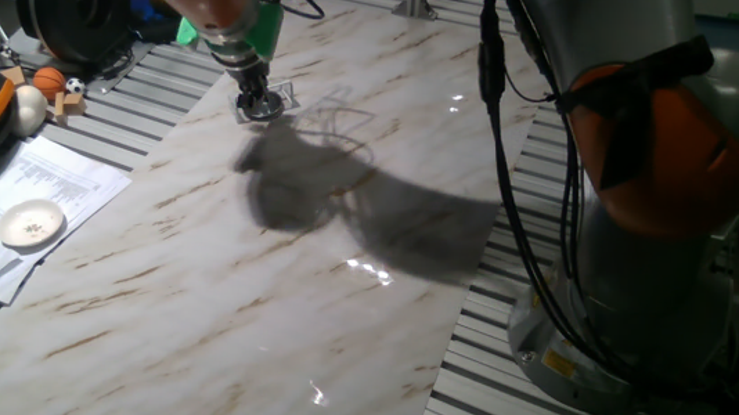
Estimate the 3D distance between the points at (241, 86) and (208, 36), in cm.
16.7
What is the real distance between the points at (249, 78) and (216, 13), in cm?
21.2
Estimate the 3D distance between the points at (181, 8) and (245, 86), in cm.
25.0
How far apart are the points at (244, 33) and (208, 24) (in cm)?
6.7
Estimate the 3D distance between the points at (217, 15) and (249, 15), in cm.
6.3
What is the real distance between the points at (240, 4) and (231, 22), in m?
0.035
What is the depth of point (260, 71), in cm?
98.8
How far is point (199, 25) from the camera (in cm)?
82.2
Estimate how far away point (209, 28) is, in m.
0.825
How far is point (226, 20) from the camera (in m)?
0.807
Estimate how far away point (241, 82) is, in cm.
100.3
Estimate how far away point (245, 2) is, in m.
0.800
